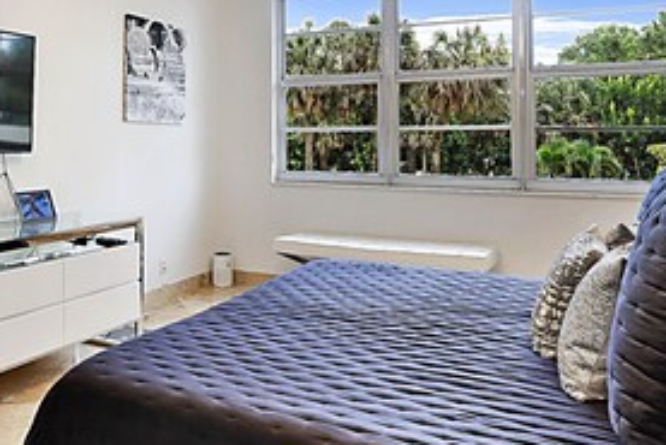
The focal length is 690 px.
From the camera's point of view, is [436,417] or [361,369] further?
[361,369]

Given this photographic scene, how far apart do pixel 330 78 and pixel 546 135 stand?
5.39 ft

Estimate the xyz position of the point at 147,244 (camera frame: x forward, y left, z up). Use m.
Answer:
(4.89, 1.35, -0.15)

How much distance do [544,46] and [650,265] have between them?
150 inches

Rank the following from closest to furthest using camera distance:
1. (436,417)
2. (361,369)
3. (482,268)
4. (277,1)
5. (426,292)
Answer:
1. (436,417)
2. (361,369)
3. (426,292)
4. (482,268)
5. (277,1)

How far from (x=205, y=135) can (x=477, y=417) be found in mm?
4353

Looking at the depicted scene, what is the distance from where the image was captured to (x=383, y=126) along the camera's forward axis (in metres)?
5.30

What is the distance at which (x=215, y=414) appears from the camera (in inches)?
60.6

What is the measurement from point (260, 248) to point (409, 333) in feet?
11.5

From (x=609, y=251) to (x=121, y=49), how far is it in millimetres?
3431

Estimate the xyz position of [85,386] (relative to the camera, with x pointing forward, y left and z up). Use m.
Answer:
(1.68, 0.61, -0.40)

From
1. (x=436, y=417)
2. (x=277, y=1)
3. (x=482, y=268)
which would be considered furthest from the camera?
(x=277, y=1)

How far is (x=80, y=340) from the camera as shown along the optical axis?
3.52 metres

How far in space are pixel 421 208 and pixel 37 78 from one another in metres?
2.80

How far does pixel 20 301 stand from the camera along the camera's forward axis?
3.10 meters

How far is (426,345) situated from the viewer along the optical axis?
83.7 inches

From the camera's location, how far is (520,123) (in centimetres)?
496

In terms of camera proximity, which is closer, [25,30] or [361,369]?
[361,369]

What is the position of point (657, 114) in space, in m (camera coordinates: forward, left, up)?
(4.70, -2.04, 0.71)

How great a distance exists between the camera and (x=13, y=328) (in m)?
3.07

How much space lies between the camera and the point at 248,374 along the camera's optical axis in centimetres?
178

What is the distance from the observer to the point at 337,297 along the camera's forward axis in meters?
2.62

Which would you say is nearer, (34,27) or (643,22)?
(34,27)
